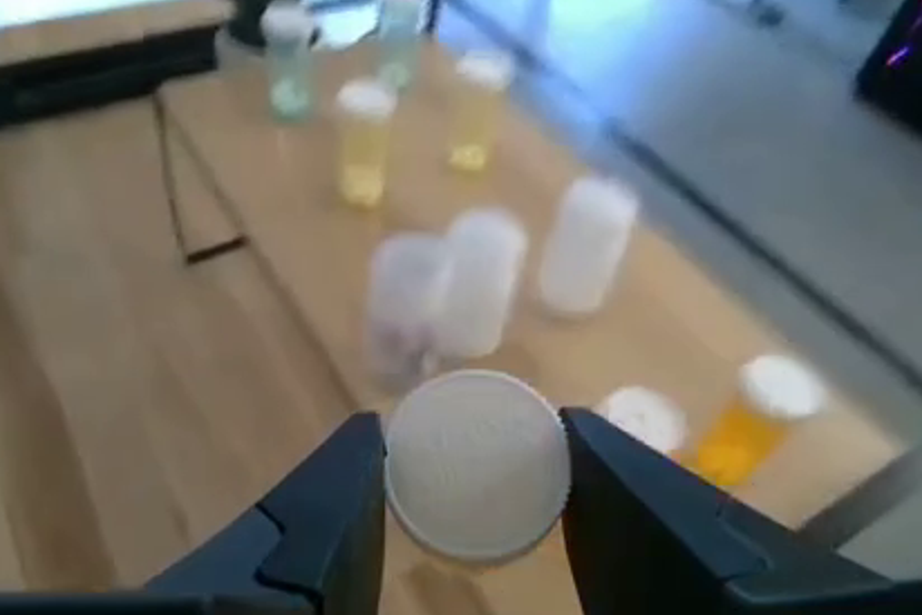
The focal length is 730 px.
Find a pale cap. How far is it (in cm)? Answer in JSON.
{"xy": [475, 464], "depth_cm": 9.6}
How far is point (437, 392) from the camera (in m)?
0.101
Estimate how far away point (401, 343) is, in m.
0.288
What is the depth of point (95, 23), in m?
0.762
